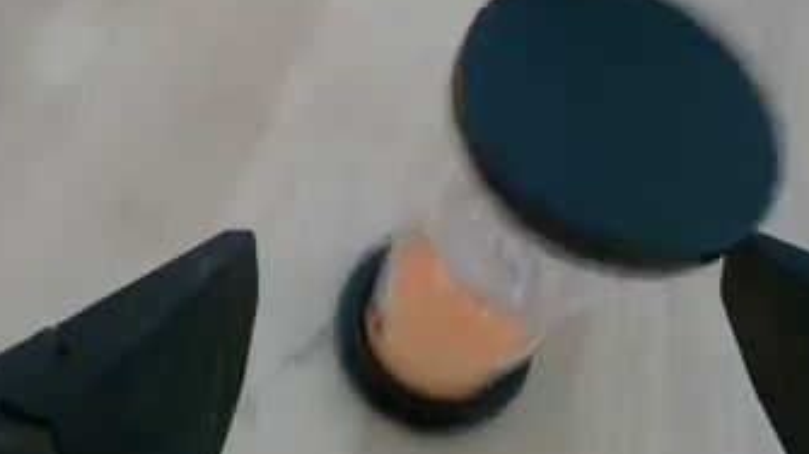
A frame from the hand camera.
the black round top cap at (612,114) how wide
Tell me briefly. My estimate is 4.3 centimetres.
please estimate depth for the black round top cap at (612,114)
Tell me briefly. About 10.0 centimetres from the camera.
